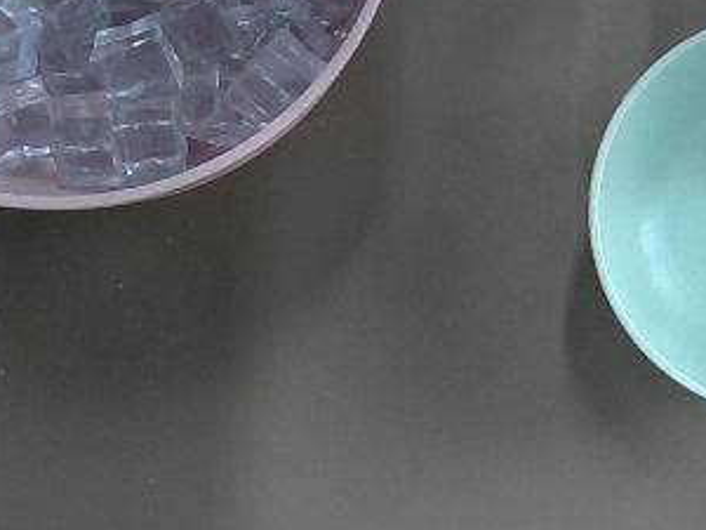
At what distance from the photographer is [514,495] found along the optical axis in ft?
1.290

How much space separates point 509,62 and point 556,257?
0.250ft

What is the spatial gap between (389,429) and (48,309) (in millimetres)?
131

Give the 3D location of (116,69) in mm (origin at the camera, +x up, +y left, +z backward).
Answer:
(61, 74, -358)

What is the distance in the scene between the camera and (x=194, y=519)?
15.60 inches

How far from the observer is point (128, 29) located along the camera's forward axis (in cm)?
35.7

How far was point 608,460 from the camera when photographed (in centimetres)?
39.4

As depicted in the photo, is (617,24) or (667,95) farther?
(617,24)

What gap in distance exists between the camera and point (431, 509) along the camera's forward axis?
15.50 inches

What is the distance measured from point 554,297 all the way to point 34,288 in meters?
0.190

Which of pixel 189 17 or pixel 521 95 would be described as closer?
pixel 189 17

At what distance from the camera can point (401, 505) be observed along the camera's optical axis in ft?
1.294

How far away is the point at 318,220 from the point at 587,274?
102mm

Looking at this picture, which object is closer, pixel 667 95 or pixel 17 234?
pixel 667 95

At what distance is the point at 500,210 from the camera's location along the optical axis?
0.407 meters

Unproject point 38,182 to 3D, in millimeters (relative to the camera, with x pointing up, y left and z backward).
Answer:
(26, 99, -361)

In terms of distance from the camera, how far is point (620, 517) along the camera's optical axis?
1.283 feet

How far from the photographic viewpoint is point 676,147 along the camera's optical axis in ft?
1.285

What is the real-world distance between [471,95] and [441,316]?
0.084 metres

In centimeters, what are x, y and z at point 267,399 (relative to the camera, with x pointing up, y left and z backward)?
(-4.9, 3.1, -40.1)

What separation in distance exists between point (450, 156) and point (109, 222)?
0.128m
